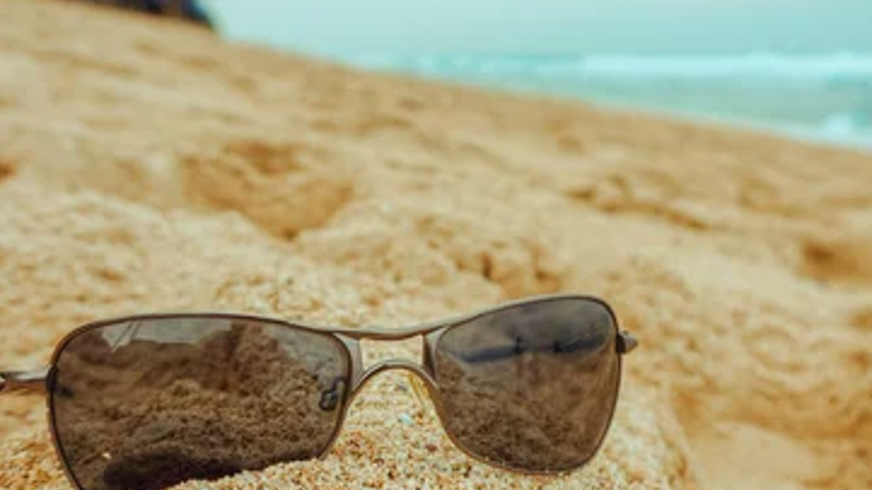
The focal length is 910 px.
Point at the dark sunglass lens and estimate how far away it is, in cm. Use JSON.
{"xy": [192, 401], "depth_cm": 18.7}
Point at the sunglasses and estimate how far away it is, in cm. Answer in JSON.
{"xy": [310, 387], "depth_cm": 19.4}
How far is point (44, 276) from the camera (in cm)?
25.8
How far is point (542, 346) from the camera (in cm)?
21.1
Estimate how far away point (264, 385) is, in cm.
19.1
